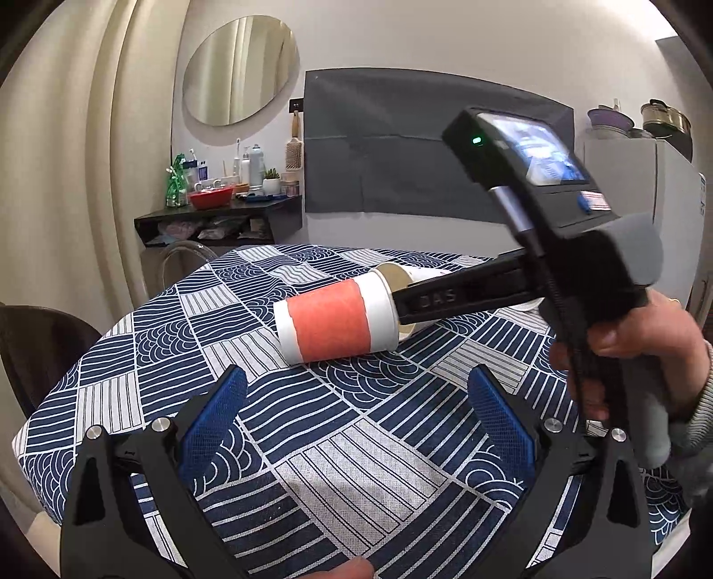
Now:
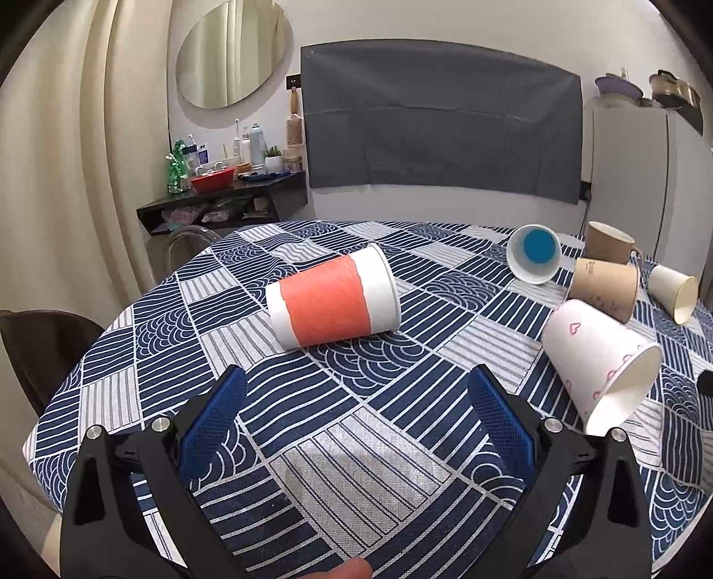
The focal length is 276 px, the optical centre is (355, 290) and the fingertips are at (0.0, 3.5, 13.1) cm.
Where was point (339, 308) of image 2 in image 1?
[342, 327]
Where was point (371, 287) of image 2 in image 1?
[373, 309]
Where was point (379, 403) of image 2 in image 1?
[378, 416]
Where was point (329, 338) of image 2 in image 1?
[331, 355]
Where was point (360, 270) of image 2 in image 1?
[363, 292]
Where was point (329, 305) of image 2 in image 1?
[333, 324]
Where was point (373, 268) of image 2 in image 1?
[375, 292]
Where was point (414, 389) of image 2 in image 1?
[410, 403]
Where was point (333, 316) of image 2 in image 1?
[336, 335]
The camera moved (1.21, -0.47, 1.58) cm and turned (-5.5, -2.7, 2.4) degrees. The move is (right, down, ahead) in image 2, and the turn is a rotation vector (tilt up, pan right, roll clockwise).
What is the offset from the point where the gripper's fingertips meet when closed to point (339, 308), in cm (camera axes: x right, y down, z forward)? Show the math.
Match in image 1: (342, 327)
Lens distortion: small
Without the rotation = (342, 327) rotated by (5.5, 2.7, -2.4) degrees = (356, 301)
Parallax in x = 356 − 339 = 17 px
Pixels from centre = 356 − 355 = 1 px
Depth = (focal length × move right − pixels from centre × move ahead) ÷ parallax = (276 × 1.21 − 1 × 1.58) ÷ 17 = (333.96 − 1.58) ÷ 17 = 332.38 ÷ 17 = 19.6 cm
Right of the camera = (x − centre x) × depth ÷ focal length = (339 − 355) × 19.6 ÷ 276 = -1.1 cm
Down from the camera = (y − centre y) × depth ÷ focal length = (308 − 290) × 19.6 ÷ 276 = 1.3 cm
Offset = (right, down, depth) − fingertips = (-1.1, 1.3, 19.6) − (0.0, 3.5, 13.1) = (-1.1, -2.2, 6.5) cm
If I closed now, would that point be between the fingertips? no
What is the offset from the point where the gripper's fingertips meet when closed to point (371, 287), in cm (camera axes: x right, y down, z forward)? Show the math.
Match in image 1: (373, 309)
Lens distortion: small
Without the rotation = (373, 309) rotated by (5.5, 2.7, -2.4) degrees = (386, 281)
Parallax in x = 386 − 371 = 15 px
Pixels from centre = 386 − 355 = 31 px
Depth = (focal length × move right − pixels from centre × move ahead) ÷ parallax = (276 × 1.21 − 31 × 1.58) ÷ 15 = (333.96 − 48.98) ÷ 15 = 284.98 ÷ 15 = 19.0 cm
Right of the camera = (x − centre x) × depth ÷ focal length = (371 − 355) × 19.0 ÷ 276 = 1.1 cm
Down from the camera = (y − centre y) × depth ÷ focal length = (287 − 290) × 19.0 ÷ 276 = -0.2 cm
Offset = (right, down, depth) − fingertips = (1.1, -0.2, 19.0) − (0.0, 3.5, 13.1) = (1.1, -3.7, 5.9) cm
If I closed now, would that point be between the fingertips? no
